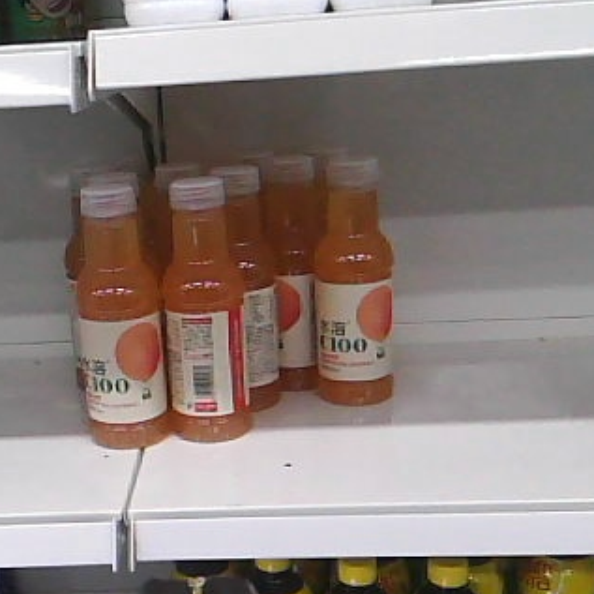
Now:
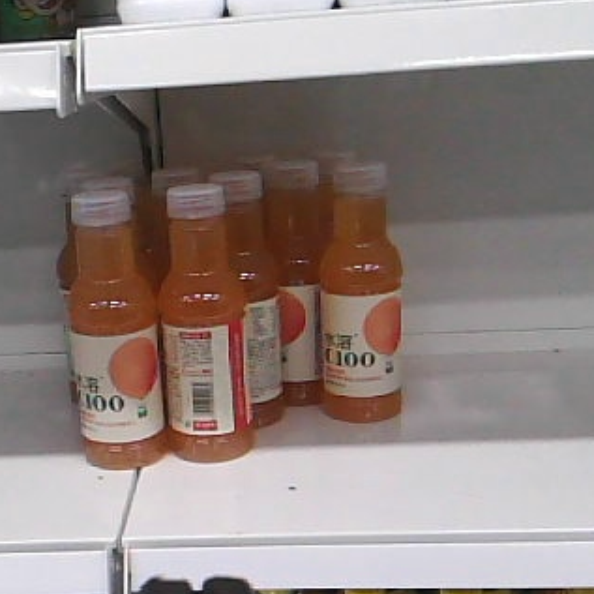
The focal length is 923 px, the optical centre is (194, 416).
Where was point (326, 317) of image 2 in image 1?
[321, 305]
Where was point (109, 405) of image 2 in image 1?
[115, 387]
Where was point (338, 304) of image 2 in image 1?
[332, 292]
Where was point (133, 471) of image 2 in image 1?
[138, 450]
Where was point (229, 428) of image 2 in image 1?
[229, 409]
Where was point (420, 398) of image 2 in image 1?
[411, 383]
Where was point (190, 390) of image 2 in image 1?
[191, 373]
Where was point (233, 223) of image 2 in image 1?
[232, 215]
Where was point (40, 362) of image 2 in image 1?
[48, 350]
